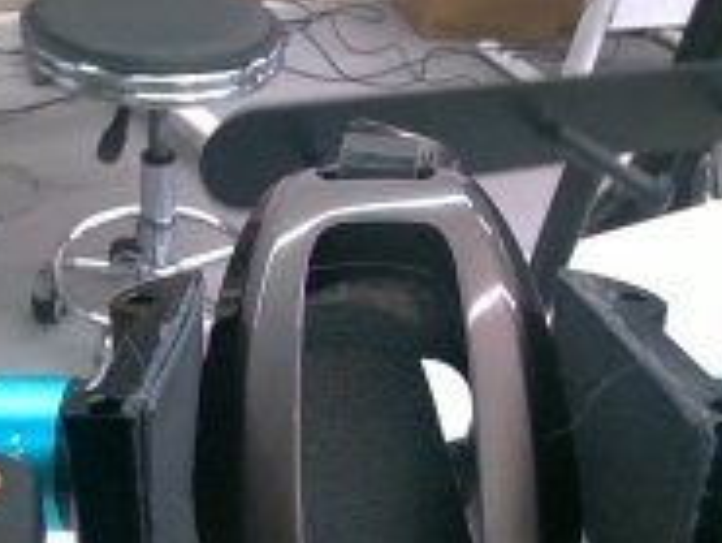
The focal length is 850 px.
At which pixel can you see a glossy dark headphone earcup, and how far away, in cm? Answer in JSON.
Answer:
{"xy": [376, 513], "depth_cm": 9.3}

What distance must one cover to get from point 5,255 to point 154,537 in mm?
1509

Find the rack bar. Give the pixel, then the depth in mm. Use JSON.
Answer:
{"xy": [567, 103], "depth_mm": 224}

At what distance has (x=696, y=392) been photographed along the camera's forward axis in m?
0.079

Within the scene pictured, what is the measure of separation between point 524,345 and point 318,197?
0.035 metres

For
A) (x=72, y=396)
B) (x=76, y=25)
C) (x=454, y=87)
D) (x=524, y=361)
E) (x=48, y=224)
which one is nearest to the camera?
(x=72, y=396)

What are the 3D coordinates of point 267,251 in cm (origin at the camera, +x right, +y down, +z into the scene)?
(-1.2, -0.2, 10.7)

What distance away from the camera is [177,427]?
0.088 meters

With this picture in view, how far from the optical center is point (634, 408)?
8.6cm

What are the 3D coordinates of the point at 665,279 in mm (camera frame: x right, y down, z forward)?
(188, 6, 541)

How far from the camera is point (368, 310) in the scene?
0.363ft

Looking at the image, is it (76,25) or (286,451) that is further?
(76,25)

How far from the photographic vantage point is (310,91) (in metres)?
2.197

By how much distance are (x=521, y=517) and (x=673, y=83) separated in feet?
0.587

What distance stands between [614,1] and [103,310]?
4.759 ft

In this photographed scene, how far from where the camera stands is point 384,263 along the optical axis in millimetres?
117

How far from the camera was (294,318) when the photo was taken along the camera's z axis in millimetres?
100

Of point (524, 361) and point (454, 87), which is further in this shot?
point (454, 87)

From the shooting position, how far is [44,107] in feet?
6.251
